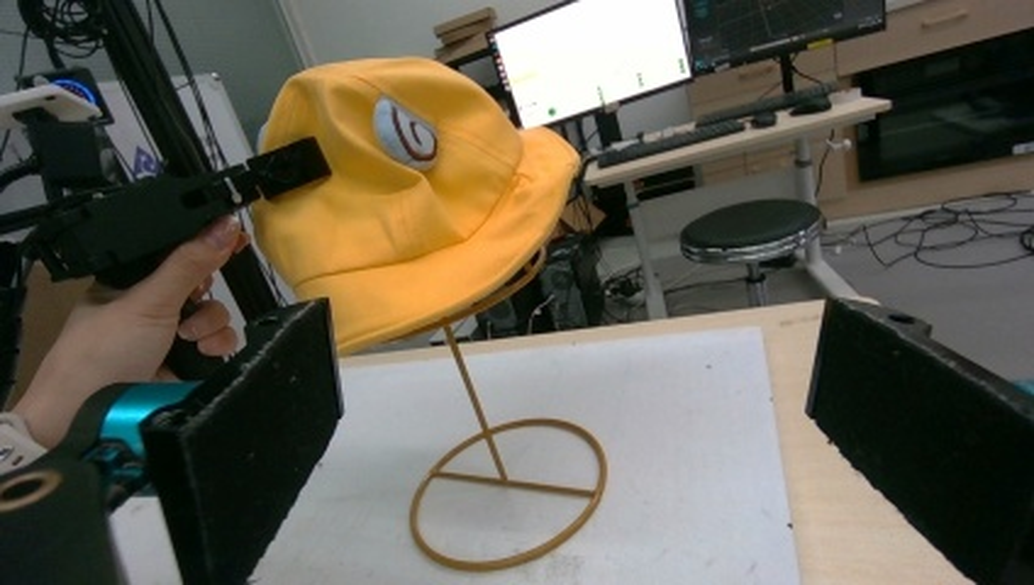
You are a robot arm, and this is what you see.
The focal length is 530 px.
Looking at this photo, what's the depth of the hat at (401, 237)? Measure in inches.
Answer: 11.1
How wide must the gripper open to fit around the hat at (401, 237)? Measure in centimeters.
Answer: 15.8
